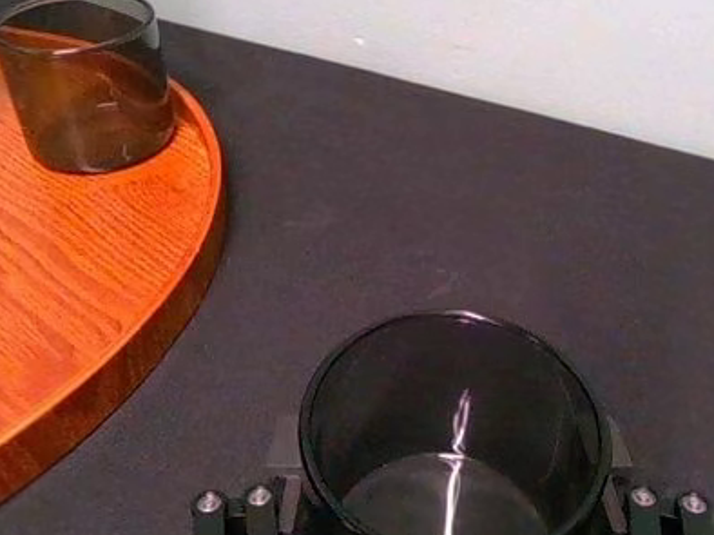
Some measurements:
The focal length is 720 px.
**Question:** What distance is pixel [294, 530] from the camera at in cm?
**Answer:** 15.5 cm

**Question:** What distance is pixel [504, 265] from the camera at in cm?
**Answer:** 27.7 cm

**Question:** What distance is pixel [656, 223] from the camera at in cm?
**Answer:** 29.6 cm

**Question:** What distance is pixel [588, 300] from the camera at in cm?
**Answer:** 26.2 cm

